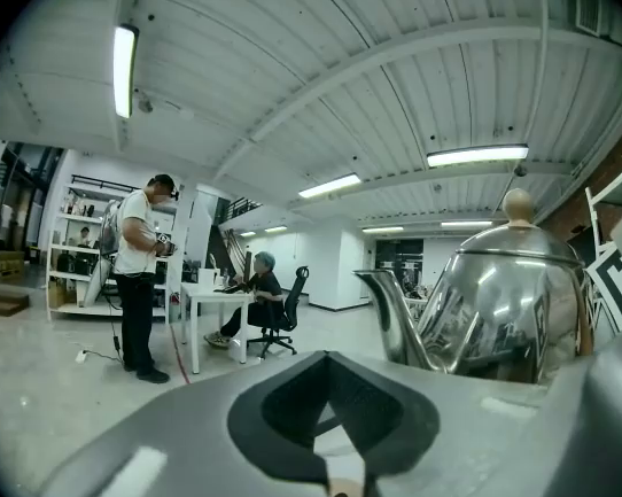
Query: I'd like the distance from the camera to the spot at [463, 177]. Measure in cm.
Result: 199 centimeters or so.
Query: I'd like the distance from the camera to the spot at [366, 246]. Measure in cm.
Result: 562 centimeters or so.
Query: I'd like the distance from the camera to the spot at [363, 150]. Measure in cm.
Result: 234 centimeters or so.
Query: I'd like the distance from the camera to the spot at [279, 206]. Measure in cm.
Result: 442 centimeters or so.
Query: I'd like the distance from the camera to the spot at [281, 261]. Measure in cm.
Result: 612 centimeters or so.
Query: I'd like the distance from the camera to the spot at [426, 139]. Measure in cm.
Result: 180 centimeters or so.
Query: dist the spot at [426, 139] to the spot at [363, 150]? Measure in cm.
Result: That's roughly 89 centimeters.
